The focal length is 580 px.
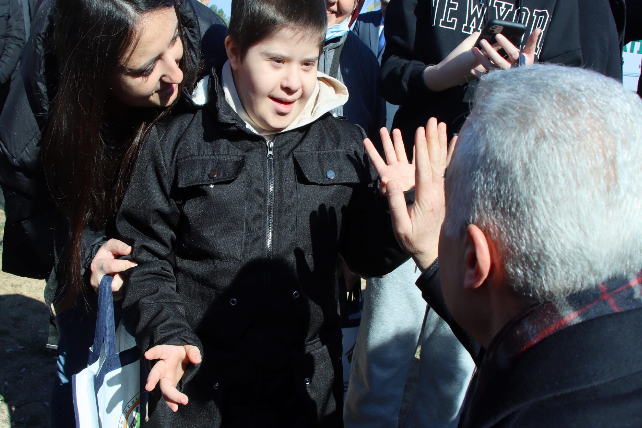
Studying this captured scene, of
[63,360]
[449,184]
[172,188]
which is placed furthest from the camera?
[63,360]

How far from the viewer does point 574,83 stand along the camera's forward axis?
99cm

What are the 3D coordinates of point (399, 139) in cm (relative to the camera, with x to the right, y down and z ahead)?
(22, -21, 164)

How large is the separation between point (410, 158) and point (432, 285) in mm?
861

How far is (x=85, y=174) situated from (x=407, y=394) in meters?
2.32

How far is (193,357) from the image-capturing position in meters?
1.46

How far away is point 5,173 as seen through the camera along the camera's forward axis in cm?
181

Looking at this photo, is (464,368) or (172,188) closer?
(172,188)

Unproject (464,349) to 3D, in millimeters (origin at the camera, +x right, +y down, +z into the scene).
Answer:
(518, 486, 2119)

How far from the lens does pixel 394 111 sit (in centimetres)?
414

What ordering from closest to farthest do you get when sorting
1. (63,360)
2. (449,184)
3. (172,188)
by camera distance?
1. (449,184)
2. (172,188)
3. (63,360)

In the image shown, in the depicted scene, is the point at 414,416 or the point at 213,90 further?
the point at 414,416

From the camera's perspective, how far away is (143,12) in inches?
62.1

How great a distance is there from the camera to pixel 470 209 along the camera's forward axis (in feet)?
3.50

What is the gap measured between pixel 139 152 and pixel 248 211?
37cm

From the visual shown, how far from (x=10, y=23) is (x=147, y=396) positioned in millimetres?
4737

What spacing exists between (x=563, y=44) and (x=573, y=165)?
1.39 meters

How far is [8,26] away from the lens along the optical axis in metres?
5.23

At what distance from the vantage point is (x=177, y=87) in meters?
1.70

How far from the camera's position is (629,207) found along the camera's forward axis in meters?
0.92

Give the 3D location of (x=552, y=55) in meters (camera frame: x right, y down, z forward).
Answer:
(0.82, -0.57, 2.09)

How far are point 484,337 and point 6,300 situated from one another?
394 cm

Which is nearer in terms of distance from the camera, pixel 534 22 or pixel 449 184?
pixel 449 184
